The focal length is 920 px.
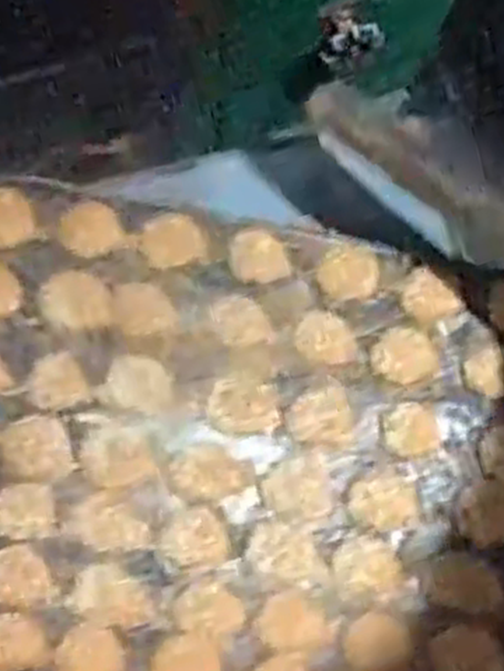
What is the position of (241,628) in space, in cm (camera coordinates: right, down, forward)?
(-0.6, 18.4, 55.9)

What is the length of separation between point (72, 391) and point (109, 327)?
0.05 meters

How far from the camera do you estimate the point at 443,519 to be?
1.938 feet

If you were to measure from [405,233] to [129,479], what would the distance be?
247mm

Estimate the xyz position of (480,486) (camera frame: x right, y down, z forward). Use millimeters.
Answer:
(150, 99, 597)

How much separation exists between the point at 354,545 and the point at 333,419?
0.08 metres

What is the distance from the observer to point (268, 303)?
61.7cm

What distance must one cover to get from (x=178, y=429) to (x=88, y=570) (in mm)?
108

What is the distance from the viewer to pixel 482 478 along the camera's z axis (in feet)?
1.96

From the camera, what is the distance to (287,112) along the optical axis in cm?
63.2

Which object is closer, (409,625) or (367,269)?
(409,625)

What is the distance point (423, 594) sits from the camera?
1.879ft

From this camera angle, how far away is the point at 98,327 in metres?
0.61

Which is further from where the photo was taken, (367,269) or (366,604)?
(367,269)

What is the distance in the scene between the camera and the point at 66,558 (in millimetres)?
567

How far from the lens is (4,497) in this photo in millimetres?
577

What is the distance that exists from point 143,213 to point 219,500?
0.20m

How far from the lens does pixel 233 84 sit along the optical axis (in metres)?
0.63

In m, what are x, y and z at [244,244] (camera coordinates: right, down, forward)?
(-0.005, -0.059, 0.625)
